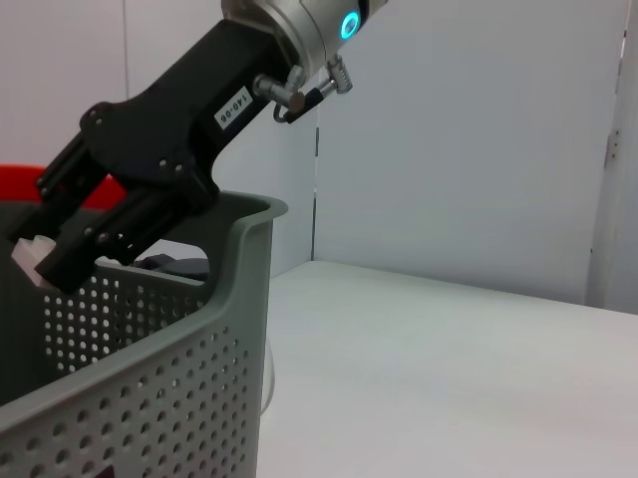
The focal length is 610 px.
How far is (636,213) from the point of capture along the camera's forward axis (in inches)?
30.33

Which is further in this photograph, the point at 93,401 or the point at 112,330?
the point at 112,330

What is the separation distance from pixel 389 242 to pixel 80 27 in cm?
52.7

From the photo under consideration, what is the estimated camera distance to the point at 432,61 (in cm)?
82.7

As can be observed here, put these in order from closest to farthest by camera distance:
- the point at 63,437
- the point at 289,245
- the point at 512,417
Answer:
the point at 63,437 → the point at 512,417 → the point at 289,245

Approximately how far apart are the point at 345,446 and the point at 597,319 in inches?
16.66

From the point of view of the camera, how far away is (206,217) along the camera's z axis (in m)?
0.375

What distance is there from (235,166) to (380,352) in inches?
11.23

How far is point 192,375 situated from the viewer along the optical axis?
272mm

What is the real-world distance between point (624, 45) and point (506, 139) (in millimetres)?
172

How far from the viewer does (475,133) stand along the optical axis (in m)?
0.823

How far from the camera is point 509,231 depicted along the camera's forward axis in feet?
2.717

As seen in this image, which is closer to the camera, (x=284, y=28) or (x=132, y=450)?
(x=132, y=450)

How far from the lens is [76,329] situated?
437mm

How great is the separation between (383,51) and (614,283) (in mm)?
436

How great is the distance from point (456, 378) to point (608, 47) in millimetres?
471

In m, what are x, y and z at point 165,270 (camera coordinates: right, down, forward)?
(-0.108, 0.020, 0.448)

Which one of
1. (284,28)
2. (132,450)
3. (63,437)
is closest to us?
(63,437)

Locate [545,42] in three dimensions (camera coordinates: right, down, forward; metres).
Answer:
(0.293, -0.253, 0.771)

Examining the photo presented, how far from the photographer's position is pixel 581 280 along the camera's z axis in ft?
2.645

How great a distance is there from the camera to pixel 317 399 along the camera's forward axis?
50.6 centimetres

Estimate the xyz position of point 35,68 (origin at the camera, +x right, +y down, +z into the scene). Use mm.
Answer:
(-211, -134, 468)

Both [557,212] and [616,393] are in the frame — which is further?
[557,212]
